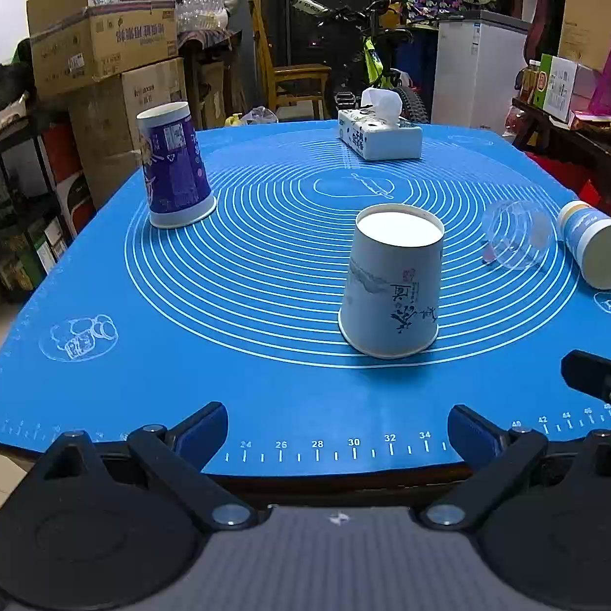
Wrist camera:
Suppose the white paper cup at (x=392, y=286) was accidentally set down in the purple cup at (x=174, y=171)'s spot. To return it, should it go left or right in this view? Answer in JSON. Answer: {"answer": "right"}
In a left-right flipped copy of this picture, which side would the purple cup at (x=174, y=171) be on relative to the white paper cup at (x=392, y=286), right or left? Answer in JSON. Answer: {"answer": "right"}
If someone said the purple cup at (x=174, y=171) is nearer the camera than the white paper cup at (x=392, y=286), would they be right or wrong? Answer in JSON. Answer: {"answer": "wrong"}
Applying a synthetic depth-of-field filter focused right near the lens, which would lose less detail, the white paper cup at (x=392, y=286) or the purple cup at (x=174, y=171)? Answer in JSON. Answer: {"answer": "the white paper cup"}
